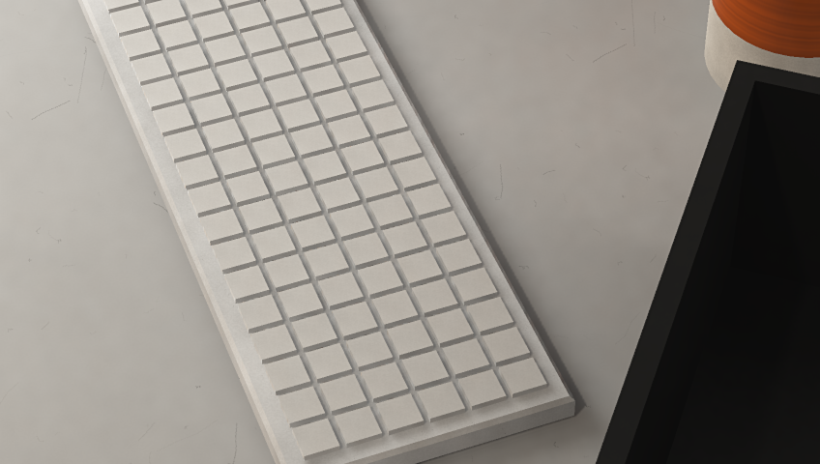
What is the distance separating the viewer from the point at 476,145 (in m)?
1.159

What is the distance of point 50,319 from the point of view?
108.4 cm

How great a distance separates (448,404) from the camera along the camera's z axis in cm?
102.6

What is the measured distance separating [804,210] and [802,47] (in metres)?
0.111

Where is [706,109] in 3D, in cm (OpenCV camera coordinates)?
(14.6, -6.0, 117.5)

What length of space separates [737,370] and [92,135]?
0.337 m

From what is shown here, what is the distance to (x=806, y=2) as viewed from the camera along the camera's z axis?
1116mm

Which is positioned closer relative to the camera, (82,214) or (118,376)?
(118,376)

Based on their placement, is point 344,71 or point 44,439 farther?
point 344,71

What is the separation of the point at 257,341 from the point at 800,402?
0.239 m

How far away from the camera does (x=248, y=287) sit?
107.3cm

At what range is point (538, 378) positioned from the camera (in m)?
1.036

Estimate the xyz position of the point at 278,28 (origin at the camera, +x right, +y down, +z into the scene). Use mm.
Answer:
(-66, -102, 1196)

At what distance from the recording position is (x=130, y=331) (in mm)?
1079

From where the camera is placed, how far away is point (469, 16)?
1.223 metres

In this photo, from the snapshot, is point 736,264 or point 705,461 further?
point 736,264

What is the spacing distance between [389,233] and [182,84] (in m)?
0.144
